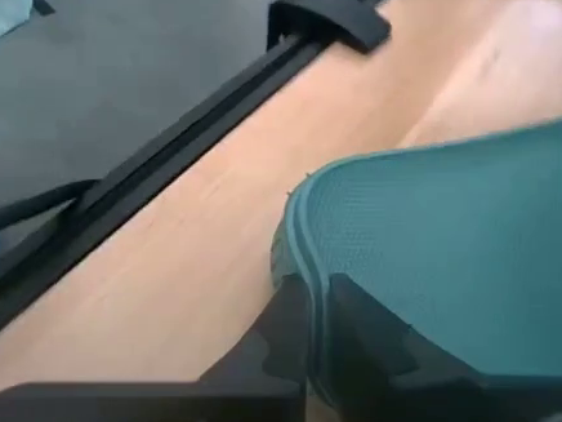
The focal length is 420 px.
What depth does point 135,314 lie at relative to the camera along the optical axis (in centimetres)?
11.3

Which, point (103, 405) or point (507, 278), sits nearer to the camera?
point (103, 405)

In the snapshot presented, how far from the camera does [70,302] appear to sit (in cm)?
11.3

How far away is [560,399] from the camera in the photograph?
0.035 meters

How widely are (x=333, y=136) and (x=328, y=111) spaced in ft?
0.041

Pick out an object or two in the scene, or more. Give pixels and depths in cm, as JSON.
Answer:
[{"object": "green slide", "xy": [489, 241], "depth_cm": 13.5}]

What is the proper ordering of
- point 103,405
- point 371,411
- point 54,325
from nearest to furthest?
point 103,405 → point 371,411 → point 54,325

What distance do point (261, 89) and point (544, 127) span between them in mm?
110

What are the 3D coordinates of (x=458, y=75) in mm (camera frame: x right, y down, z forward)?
(76, -58, 179)

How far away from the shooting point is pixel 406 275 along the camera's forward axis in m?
0.126

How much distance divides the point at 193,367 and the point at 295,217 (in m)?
0.048

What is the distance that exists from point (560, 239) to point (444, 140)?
0.170 feet

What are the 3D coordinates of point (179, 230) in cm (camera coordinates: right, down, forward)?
(-3.1, 0.6, 12.8)

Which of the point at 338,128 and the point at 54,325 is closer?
the point at 54,325

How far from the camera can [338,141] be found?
15.3cm

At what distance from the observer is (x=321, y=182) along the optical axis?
0.133 m

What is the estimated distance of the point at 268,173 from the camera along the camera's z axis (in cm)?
14.2

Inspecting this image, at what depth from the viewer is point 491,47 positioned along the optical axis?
192 millimetres
